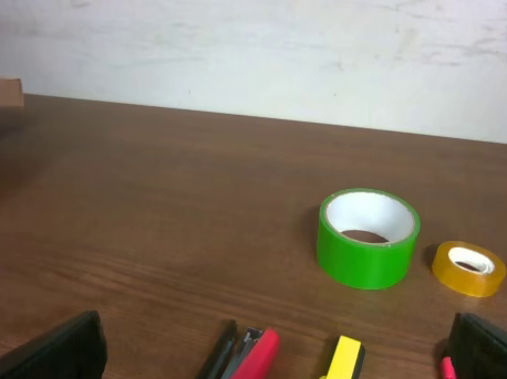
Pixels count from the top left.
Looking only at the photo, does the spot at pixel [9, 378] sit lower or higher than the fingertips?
Lower.
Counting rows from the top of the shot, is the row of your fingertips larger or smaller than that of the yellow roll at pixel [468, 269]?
Larger.
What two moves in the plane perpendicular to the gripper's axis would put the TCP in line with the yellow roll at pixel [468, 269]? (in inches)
Right 6.8 inches, down 4.9 inches.
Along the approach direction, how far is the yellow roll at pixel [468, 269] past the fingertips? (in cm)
Around 20.1 centimeters.
